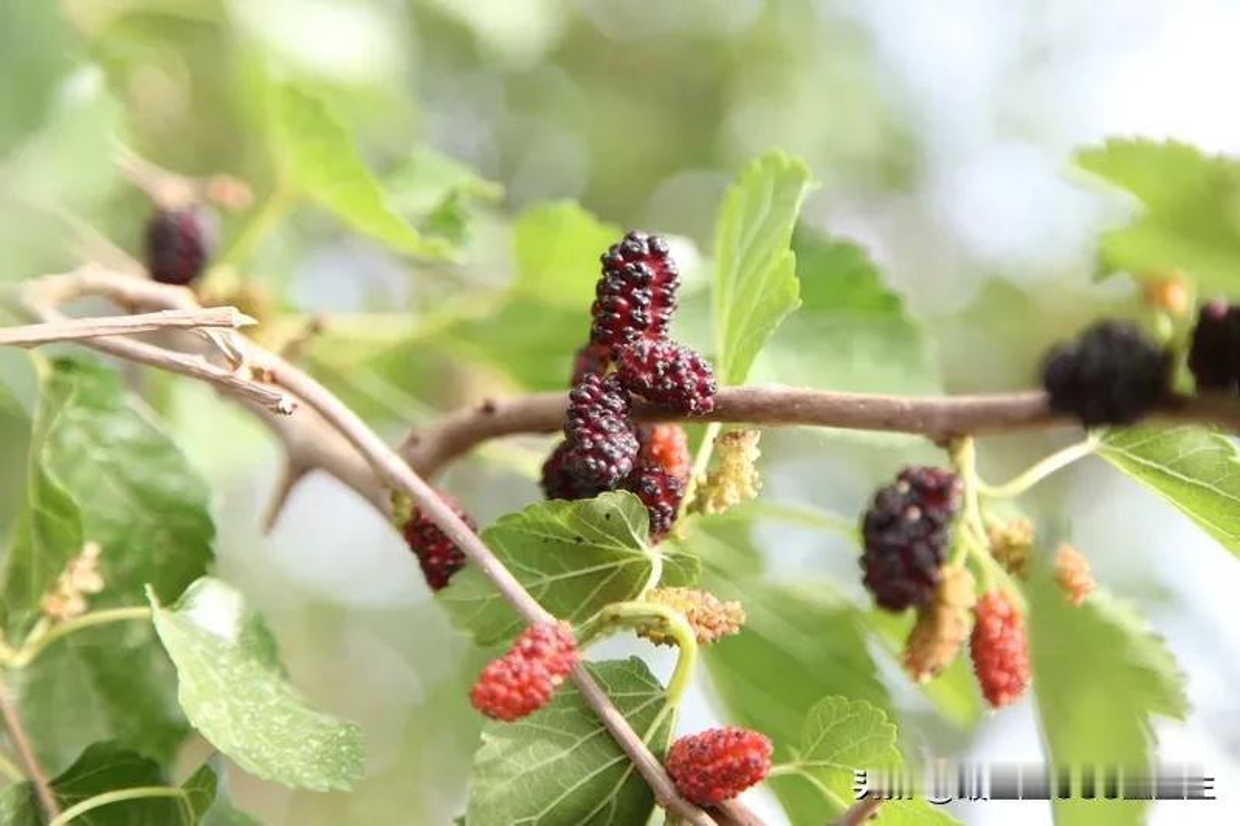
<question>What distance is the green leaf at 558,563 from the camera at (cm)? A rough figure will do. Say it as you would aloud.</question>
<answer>Thirty-one centimetres</answer>
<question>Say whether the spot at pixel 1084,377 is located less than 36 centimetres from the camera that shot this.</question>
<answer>Yes</answer>
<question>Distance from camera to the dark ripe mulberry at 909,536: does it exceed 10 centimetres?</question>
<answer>Yes</answer>
